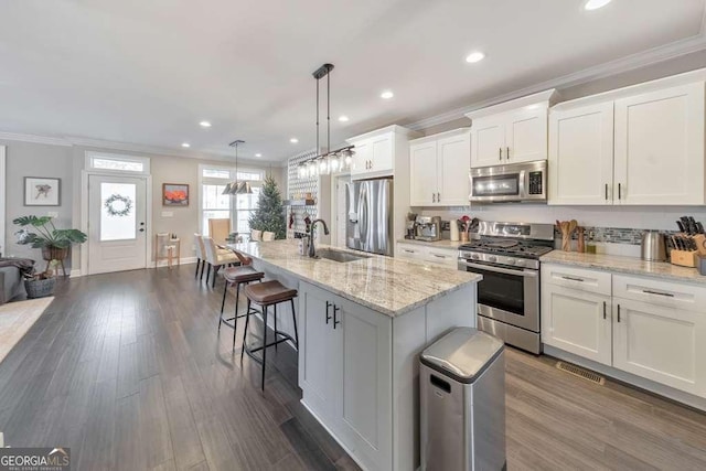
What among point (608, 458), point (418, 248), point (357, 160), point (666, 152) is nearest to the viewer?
point (608, 458)

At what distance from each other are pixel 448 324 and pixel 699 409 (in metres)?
1.93

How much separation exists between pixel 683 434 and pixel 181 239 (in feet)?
26.4

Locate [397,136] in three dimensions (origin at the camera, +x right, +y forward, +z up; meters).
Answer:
(0.62, 4.00, 1.39)

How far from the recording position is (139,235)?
6242mm

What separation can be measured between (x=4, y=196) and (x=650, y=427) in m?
8.76

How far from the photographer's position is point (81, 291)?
15.1ft

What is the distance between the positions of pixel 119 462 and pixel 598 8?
3.99 metres

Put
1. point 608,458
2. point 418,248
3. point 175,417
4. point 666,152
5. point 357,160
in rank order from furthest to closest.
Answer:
point 357,160 → point 418,248 → point 666,152 → point 175,417 → point 608,458

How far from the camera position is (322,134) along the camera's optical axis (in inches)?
199

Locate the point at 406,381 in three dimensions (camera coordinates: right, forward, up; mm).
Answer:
(262, 1404, -714)

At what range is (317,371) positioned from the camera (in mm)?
1834

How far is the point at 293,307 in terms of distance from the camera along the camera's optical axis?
2662 mm

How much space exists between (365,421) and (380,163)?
3.35m

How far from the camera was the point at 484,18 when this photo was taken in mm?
2020

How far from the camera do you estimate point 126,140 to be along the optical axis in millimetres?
5637

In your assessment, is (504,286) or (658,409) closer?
(658,409)

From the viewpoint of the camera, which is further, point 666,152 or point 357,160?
point 357,160

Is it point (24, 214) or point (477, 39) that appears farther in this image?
point (24, 214)

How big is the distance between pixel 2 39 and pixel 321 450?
12.6 ft

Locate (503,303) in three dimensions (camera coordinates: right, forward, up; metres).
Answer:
(1.50, 2.86, -0.68)

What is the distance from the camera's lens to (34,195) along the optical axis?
526cm

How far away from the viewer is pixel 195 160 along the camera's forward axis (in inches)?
272
